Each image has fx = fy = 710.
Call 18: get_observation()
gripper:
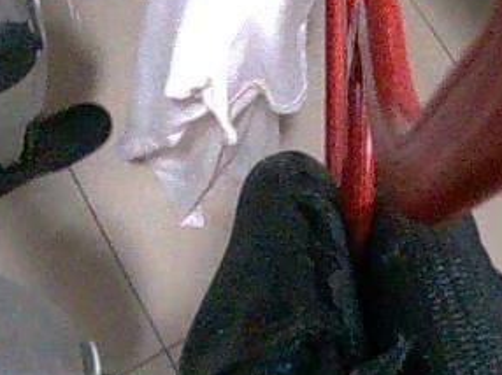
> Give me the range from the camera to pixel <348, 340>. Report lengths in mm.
63 millimetres
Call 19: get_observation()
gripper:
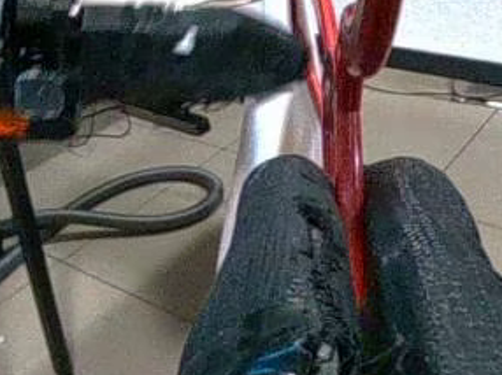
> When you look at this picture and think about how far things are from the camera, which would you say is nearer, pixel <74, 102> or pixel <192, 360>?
pixel <192, 360>
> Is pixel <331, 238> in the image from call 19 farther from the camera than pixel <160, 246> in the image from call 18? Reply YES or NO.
NO
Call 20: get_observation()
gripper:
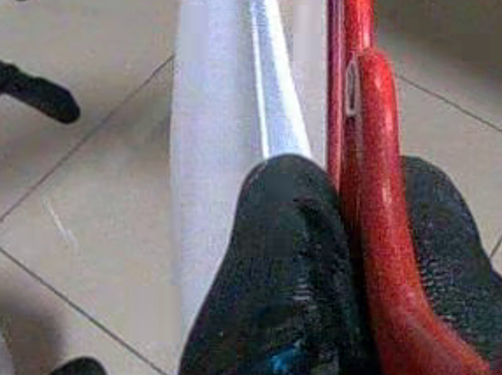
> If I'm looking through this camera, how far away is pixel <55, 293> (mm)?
893 millimetres
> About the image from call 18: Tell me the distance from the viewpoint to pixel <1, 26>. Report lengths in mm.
526 millimetres
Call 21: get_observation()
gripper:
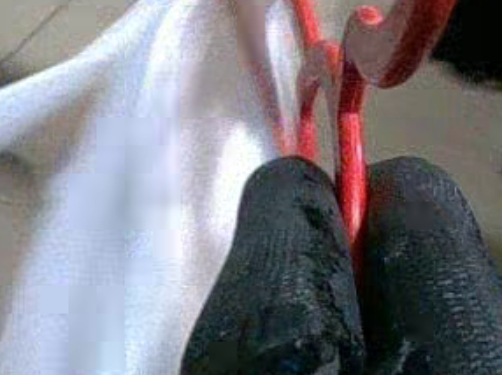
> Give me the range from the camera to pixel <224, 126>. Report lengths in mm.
145 millimetres
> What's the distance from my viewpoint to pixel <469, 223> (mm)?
76 millimetres
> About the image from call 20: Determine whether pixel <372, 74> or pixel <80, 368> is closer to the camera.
pixel <372, 74>
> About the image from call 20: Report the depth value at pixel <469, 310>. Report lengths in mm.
71 millimetres
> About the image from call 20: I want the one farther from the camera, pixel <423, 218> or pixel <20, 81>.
pixel <20, 81>
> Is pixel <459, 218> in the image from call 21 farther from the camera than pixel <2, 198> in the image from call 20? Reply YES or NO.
NO
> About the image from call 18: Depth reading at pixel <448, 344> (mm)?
60 millimetres
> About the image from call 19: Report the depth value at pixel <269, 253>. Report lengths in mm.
69 millimetres
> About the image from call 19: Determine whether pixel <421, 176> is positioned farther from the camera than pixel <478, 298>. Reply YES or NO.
YES
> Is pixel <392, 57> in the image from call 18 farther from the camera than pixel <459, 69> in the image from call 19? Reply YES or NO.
NO
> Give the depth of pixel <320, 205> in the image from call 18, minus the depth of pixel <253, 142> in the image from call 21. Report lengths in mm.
-68 millimetres
